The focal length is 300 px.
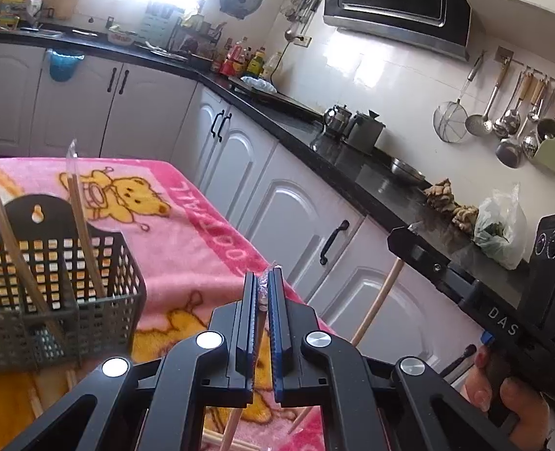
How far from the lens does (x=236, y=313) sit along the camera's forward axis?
95mm

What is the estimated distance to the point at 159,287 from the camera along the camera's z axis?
371 millimetres

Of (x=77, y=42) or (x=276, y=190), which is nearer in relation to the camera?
(x=276, y=190)

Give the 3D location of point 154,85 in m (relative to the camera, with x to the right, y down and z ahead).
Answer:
(-0.608, -0.695, 1.292)

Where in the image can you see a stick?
(375,305)

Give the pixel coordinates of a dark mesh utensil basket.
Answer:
(44, 291)

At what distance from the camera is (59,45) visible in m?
0.90

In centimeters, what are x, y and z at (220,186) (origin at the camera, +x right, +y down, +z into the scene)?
(-21.9, -14.9, 114.8)

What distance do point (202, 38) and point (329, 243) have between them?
1.68 metres

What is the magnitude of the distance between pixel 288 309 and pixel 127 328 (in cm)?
22.5

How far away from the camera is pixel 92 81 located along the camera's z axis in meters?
1.10

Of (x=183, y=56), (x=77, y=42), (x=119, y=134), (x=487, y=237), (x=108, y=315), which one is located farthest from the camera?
(x=183, y=56)

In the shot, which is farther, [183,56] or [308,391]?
[183,56]

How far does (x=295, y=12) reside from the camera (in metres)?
1.67

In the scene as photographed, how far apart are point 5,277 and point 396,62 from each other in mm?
1471

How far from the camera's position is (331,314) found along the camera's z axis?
697 mm

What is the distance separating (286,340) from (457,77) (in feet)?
4.12

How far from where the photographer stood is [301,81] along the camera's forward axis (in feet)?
5.34

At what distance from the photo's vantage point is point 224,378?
7.0 centimetres
